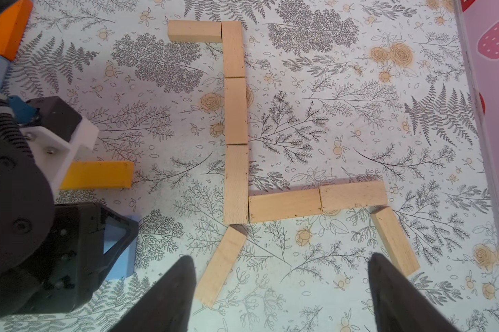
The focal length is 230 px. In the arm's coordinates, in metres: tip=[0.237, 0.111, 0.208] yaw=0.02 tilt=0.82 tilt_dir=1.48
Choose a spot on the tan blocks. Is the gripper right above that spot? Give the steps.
Tan blocks: at (236, 110)
Going straight down, the gripper lands at: (261, 244)
Offset right in the image ≈ -0.041 m
Offset up in the image ≈ 0.156 m
Image right, in the arm's axes = (cos(yaw), sin(yaw)) = (cos(0.02), sin(0.02)) = (1.000, 0.020)
Image up, in the arm's axes = (-sin(yaw), cos(yaw)) = (-0.020, 1.000)
Move = offset right · image right + offset up · image up = -0.041 · (1.000, 0.020) + 0.156 · (-0.020, 1.000) = (-0.044, 0.155) m
New position = tip + move = (0.237, 0.111) + (-0.044, 0.155) = (0.193, 0.266) m
Distance to move = √((-0.044)² + 0.155²) = 0.161 m
Lined up (within 0.02 m)? 0.161 ≥ 0.02, so no
